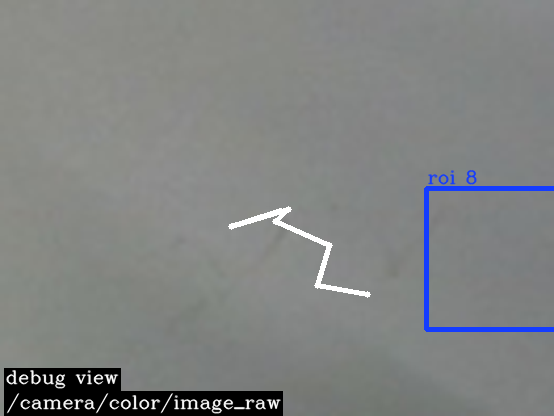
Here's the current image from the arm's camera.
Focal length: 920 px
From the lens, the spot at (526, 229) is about 156 mm away.
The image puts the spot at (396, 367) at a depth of 143 mm.
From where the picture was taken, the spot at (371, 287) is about 151 mm away.
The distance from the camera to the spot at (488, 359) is 144 mm.
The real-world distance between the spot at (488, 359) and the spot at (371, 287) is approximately 19 mm.
